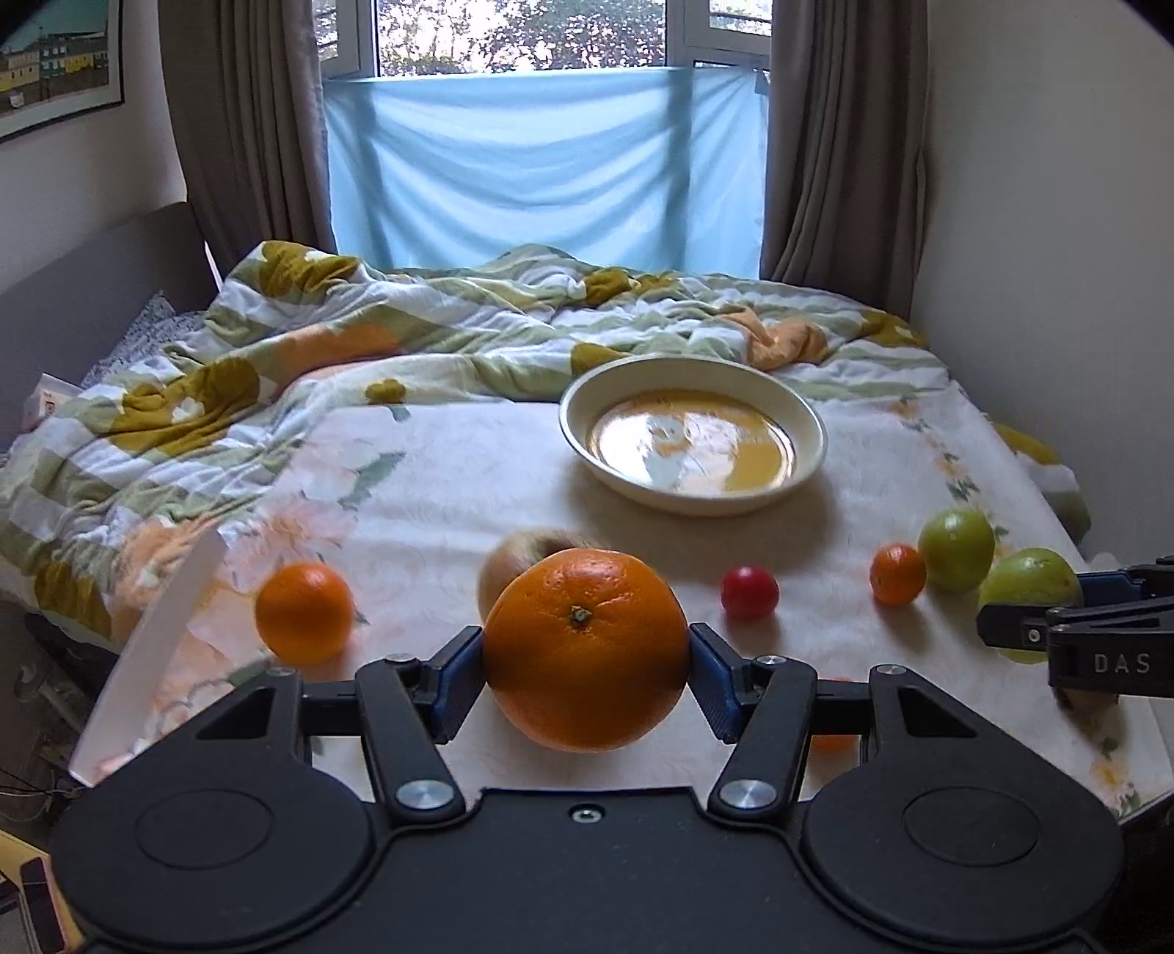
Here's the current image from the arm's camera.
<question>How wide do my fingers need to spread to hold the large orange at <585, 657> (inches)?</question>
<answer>about 2 inches</answer>
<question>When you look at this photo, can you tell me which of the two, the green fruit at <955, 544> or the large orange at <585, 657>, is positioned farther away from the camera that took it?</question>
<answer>the green fruit</answer>
